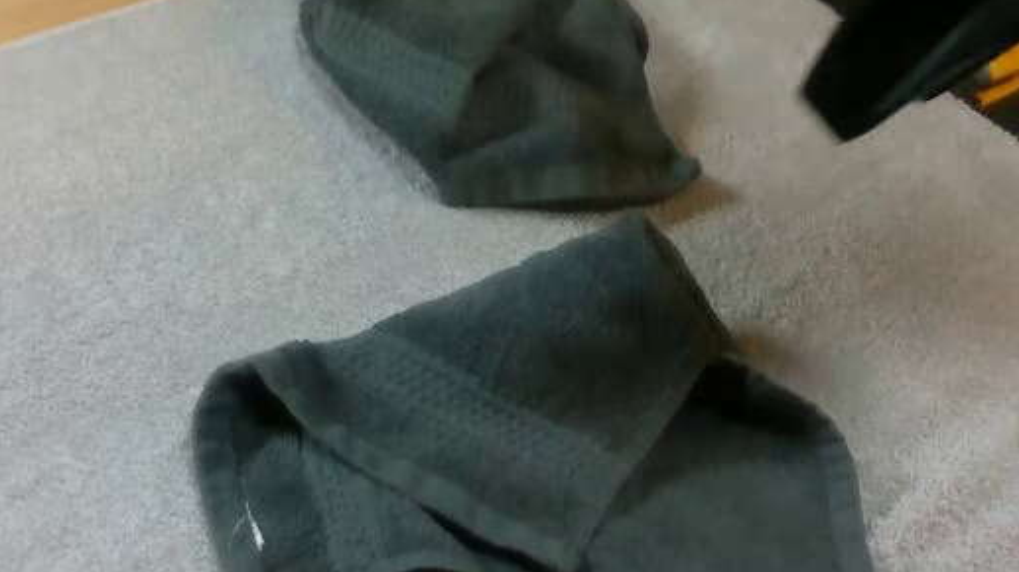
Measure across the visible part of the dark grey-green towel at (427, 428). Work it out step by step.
Physical size ≈ 27.0 cm
Edge pixels: (194, 426), (838, 433)
Apparent size = √((838 - 194)² + (433 - 426)²) = 644 px
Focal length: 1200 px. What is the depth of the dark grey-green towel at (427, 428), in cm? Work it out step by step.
Depth = focal length × physical size / apparent size = 1200 × 27.0 / 644 = 50.3 cm
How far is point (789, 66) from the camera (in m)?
0.709
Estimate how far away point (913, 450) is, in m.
0.545
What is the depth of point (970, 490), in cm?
53.6
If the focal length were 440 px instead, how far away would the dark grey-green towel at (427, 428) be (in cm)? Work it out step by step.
Depth = focal length × physical size / apparent size = 440 × 27.0 / 644 = 18.4 cm
